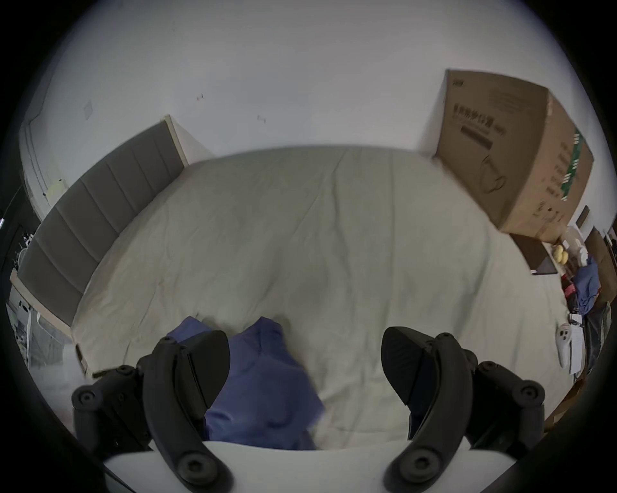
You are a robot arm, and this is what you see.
I need to know: is point (352, 234) over 25 in from the camera? (Y/N)
=> N
So is point (250, 140) further from the camera than 14 in, would you say? (Y/N)
=> Y
Estimate, in the real 3D scene, the distance from point (304, 229) to point (389, 104). I need it in inches.
=> approximately 29.6 in
Please report the distance between the lens and point (389, 104). I need it in inches.
=> approximately 24.4 in
